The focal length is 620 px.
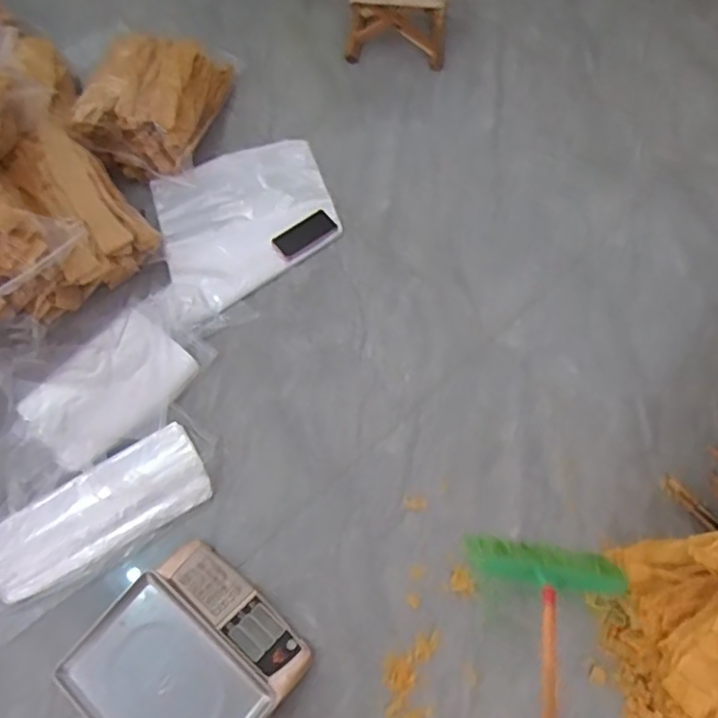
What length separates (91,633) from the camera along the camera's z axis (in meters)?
1.102

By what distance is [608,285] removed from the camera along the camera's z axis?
1442mm

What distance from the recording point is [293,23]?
1688 millimetres

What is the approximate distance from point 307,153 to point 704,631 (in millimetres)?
1313

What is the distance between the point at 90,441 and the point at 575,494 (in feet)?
3.309

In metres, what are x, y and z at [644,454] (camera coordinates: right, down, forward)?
(0.591, 0.198, 1.306)

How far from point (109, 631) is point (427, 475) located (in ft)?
2.210

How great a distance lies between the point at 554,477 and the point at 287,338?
25.68 inches

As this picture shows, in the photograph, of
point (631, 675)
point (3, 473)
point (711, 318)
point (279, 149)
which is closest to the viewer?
point (631, 675)

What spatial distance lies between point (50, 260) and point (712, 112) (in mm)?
1674

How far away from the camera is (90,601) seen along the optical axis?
1.214m

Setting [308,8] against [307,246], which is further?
[308,8]

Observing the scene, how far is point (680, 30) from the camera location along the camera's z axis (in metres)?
1.748

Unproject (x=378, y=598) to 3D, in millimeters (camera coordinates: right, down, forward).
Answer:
(38, 464, 1207)

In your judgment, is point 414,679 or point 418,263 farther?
point 418,263

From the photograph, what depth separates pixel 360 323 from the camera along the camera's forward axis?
1.420 m

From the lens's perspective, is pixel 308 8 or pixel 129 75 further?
pixel 308 8

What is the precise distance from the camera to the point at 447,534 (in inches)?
49.21

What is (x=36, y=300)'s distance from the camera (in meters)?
1.298

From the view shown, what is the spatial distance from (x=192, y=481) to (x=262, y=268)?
1.699ft

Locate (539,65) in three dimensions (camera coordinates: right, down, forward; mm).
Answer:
(487, -794, 1694)

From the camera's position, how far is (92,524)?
1.234m

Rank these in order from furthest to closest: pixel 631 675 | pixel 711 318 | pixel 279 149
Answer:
pixel 279 149, pixel 711 318, pixel 631 675
